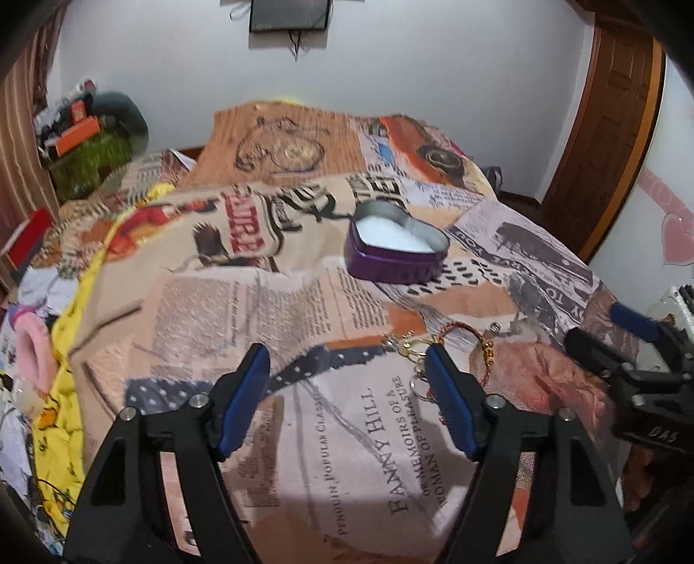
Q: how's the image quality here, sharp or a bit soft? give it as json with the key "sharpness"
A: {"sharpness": "a bit soft"}
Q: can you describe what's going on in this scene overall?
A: a gripper with blue and black fingers is reaching over a bed with a newspaper-style printed cover. a purple tin with something white inside and a few bracelet-like pieces of jewelry are lying on it. in the background there's a pale wall, a brown door on the right and some clutter along the left side.
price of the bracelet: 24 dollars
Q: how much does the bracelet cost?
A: 24 dollars
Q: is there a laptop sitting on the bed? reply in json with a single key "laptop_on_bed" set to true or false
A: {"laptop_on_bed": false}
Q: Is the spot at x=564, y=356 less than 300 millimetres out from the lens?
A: Yes.
